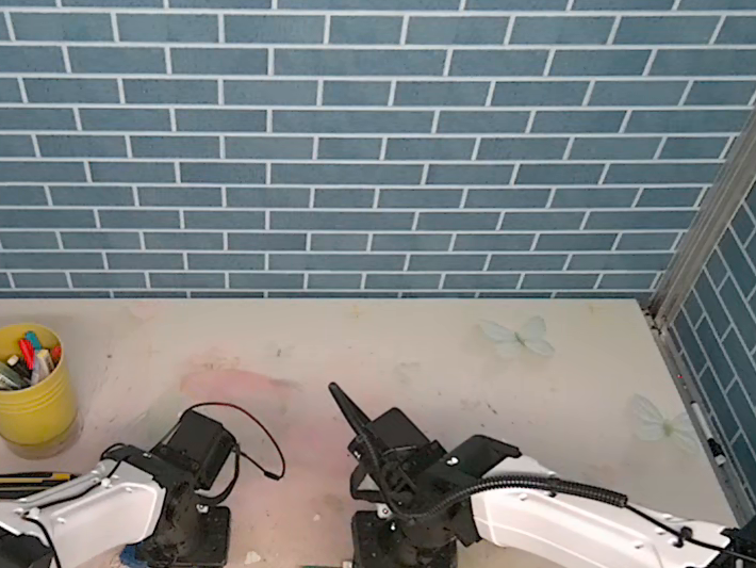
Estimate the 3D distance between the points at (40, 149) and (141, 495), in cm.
60.2
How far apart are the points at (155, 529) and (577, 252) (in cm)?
83.6
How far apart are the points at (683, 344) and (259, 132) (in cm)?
75.8
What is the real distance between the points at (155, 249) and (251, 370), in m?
0.235
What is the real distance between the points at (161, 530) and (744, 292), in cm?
88.2
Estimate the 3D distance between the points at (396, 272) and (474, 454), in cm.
61.6
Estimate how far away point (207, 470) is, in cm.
79.1
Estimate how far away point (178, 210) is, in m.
1.133
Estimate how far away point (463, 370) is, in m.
1.179
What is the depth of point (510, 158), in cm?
106.6
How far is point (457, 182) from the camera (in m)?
1.092
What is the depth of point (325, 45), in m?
0.943
